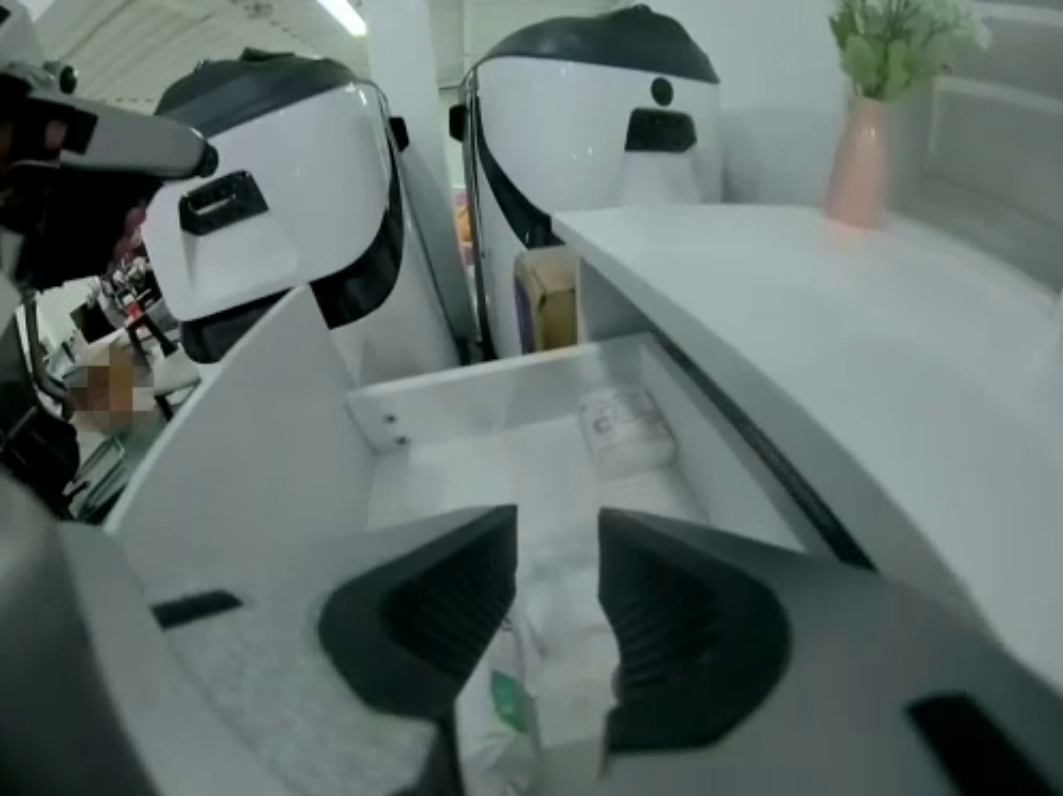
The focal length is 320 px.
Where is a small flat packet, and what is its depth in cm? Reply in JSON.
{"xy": [627, 431], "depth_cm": 26.3}
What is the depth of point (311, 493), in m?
0.184
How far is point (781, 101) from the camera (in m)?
0.512
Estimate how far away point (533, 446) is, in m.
0.306
